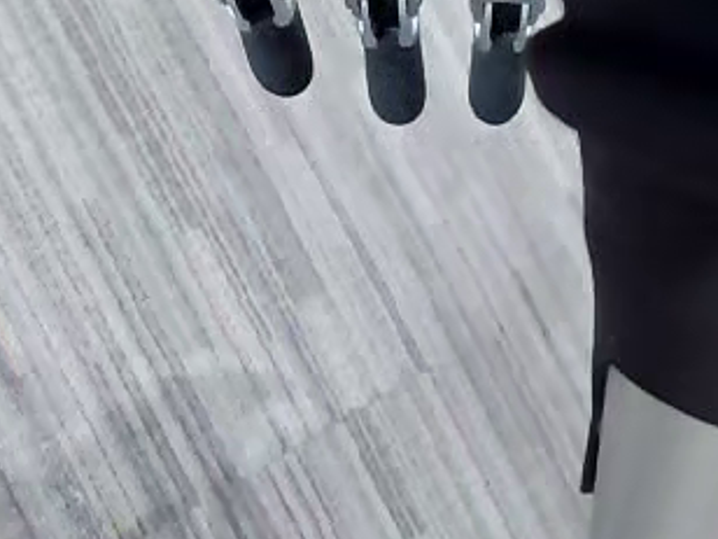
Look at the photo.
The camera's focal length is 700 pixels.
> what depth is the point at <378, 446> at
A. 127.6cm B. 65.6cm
B. 65.6cm
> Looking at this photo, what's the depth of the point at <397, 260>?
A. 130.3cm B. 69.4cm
B. 69.4cm
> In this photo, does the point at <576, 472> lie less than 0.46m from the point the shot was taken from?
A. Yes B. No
B. No
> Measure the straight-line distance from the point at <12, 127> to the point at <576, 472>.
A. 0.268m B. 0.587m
B. 0.587m
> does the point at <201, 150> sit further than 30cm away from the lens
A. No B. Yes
B. Yes
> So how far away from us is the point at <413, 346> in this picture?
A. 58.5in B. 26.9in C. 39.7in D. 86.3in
B. 26.9in
